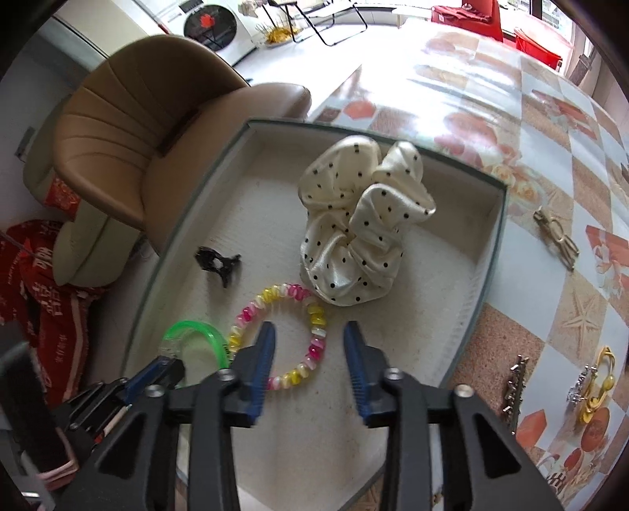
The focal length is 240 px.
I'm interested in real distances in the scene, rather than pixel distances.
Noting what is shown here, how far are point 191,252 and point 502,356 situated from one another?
0.814 ft

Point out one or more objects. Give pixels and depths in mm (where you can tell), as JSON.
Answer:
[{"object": "yellow clip", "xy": [598, 383]}, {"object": "slim metallic barrette", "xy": [515, 387]}, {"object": "bench", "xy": [543, 130]}, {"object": "gold-coloured hair clip", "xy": [556, 238]}, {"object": "shallow tray", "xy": [493, 252], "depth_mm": 98}]

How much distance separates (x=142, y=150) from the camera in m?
0.539

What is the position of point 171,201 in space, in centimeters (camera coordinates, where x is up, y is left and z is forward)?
(14.2, 28.9, 43.9)

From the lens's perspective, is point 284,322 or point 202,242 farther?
point 202,242

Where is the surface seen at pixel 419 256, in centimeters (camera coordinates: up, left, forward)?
(0.8, -6.8, 13.8)

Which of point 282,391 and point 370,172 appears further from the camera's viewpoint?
point 282,391

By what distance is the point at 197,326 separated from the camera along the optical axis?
0.164 m

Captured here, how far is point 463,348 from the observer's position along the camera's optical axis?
0.092 m

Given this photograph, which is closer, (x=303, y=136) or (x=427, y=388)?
(x=427, y=388)

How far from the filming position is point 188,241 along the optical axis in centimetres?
18.7

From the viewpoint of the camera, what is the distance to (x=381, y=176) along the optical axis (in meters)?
0.111

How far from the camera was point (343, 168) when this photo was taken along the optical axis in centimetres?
12.1

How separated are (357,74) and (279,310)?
0.260m

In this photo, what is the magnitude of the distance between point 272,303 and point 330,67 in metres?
1.511

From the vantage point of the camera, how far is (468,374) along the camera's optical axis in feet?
0.370

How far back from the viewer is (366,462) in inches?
4.53

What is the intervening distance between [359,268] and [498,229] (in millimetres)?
83
